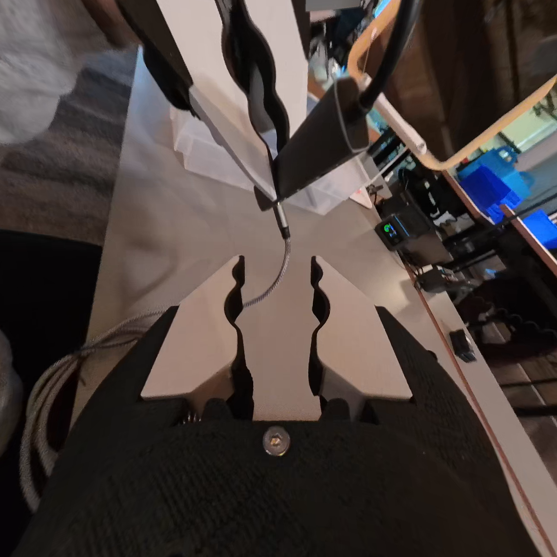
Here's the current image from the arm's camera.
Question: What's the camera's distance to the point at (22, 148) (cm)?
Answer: 87.2 cm.

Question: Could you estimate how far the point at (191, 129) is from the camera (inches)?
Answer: 10.2 in.

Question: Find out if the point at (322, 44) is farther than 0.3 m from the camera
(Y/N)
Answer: Y.

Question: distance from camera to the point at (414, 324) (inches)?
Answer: 17.8 in.

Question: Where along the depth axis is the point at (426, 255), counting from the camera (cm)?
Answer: 62.7 cm.

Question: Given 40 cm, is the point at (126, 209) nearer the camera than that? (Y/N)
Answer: Y.

